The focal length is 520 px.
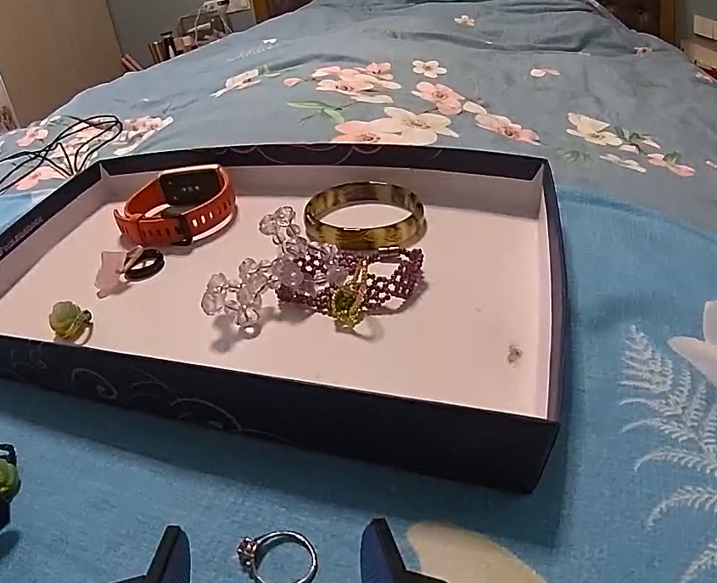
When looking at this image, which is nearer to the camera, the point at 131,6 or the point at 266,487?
the point at 266,487

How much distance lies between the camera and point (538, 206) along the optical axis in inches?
10.61

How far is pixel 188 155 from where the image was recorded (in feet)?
1.05

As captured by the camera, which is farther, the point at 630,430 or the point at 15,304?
the point at 15,304

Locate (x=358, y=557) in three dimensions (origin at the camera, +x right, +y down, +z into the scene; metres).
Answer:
(0.002, 0.070, 0.127)

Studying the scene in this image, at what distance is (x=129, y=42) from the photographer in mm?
2549

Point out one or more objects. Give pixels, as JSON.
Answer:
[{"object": "silver ring", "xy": [285, 562]}]

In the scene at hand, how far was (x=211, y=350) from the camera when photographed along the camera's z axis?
19.9 centimetres

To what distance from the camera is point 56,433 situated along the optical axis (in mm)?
169

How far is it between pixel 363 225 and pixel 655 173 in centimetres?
46.5

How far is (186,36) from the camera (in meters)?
2.33

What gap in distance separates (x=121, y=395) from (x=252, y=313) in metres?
0.07

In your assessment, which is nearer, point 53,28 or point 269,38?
point 269,38

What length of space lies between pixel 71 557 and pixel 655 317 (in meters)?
0.24

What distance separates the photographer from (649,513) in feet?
0.42

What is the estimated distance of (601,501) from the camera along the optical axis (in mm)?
135

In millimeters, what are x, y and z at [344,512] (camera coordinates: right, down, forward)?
(-3, 62, 138)

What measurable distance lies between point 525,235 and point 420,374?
11.5cm
